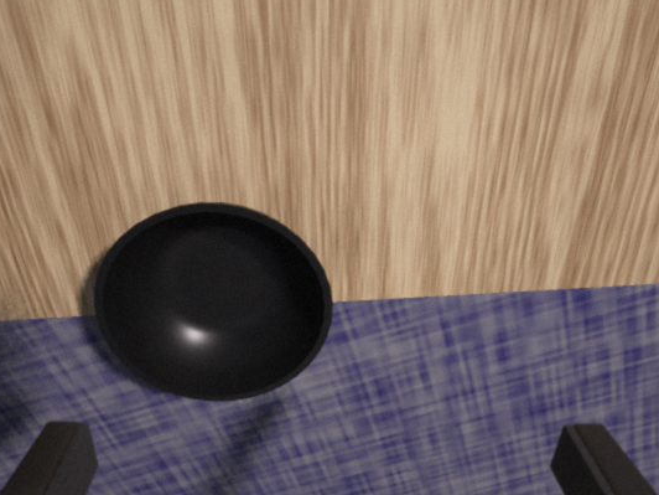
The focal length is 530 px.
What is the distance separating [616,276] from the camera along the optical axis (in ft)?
0.761

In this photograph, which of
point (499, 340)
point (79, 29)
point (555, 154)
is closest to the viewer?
point (79, 29)

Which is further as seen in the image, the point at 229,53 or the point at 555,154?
the point at 555,154

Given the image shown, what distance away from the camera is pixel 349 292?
0.731 ft

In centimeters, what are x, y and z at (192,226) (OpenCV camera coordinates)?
(-5.1, -0.8, 19.5)

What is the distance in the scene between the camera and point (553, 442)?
278 mm

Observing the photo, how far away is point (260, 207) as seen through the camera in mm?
202

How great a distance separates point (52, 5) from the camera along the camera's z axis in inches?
6.47

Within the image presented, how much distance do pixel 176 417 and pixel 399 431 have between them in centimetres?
10.9

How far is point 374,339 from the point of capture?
0.775 ft

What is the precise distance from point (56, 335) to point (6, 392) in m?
0.042

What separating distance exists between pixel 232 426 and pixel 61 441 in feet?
0.527

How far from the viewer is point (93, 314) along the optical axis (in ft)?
0.709

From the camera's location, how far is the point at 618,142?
0.204m

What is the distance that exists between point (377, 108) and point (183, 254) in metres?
0.090

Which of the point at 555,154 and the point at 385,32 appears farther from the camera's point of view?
the point at 555,154

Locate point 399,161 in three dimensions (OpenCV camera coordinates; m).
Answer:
(0.026, -0.031, 0.199)

